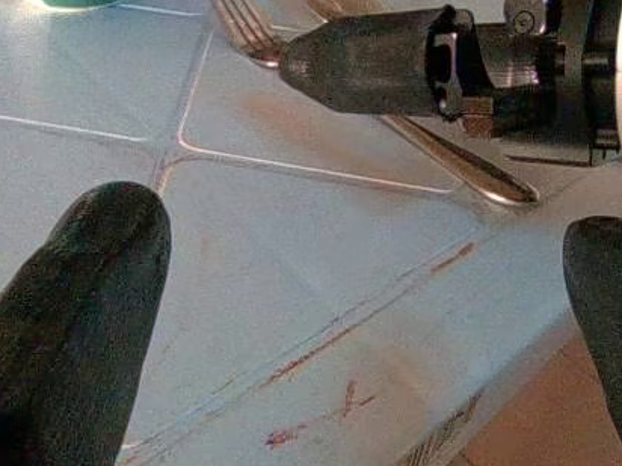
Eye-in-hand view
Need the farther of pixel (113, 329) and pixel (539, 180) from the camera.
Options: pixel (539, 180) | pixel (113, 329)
pixel (539, 180)
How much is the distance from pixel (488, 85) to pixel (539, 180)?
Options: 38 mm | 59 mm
59 mm
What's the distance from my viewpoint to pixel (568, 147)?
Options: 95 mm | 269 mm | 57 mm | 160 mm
160 mm
